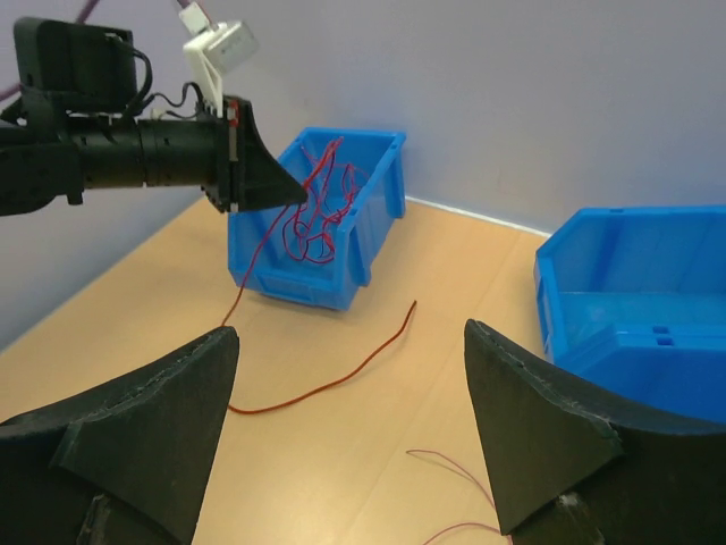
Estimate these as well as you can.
In the photo, the divided blue bin at column 631, row 278 is found to the right of the gripper.
Measured along the approach axis, the fingertips are short of the divided blue bin at column 631, row 278 by 215 mm.
